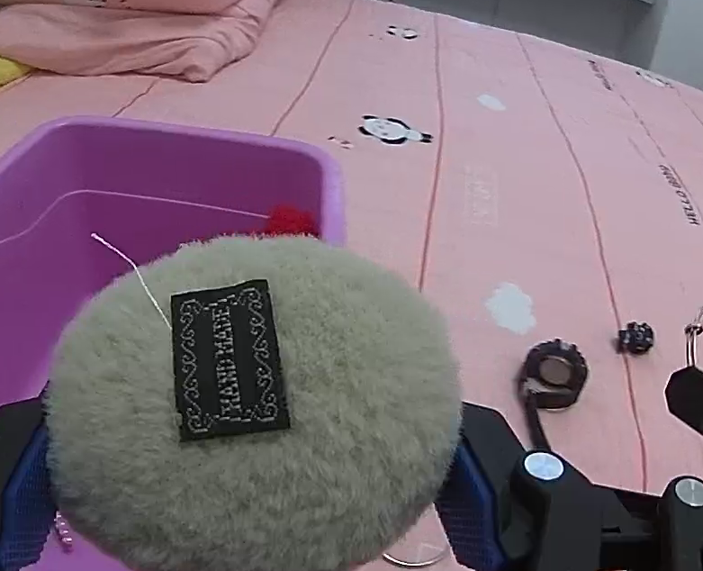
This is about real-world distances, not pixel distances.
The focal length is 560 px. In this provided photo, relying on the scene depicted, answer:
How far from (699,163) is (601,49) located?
6.584 feet

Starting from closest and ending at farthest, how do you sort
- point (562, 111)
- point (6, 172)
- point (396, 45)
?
point (6, 172), point (562, 111), point (396, 45)

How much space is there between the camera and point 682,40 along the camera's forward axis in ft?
6.63

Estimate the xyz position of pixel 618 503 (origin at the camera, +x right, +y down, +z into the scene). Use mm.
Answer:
(45, 37, 79)

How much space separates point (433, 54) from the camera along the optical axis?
47.63 inches

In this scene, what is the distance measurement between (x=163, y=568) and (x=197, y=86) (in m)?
0.95

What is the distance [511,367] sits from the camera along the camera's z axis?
1.759 ft

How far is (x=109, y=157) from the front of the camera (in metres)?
0.42

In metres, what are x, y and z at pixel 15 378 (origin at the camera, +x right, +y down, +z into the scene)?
(-0.264, 0.084, 0.381)

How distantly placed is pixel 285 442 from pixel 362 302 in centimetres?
2.7

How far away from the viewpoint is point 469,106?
101.3 centimetres

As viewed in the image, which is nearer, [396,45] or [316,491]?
[316,491]

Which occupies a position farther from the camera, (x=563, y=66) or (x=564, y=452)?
(x=563, y=66)

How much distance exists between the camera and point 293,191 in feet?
1.42

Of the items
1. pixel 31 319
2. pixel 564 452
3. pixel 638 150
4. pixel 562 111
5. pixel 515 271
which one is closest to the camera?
pixel 31 319

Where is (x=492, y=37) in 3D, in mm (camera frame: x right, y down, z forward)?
(423, -677, 1412)

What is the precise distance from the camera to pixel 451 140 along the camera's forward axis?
88.6 centimetres

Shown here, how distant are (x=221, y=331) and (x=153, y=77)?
97.2 centimetres

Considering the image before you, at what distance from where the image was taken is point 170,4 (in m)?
0.88

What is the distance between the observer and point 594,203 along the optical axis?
80.9 centimetres

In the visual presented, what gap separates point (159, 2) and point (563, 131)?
2.653 feet

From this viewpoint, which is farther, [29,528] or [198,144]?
[198,144]

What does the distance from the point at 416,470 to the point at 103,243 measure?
0.46 m
